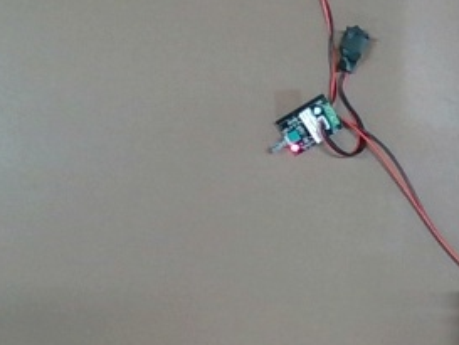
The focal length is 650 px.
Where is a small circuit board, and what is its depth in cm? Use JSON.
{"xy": [305, 128], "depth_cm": 57.4}
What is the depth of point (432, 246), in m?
0.594
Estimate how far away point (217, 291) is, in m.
0.590
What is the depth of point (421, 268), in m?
0.595
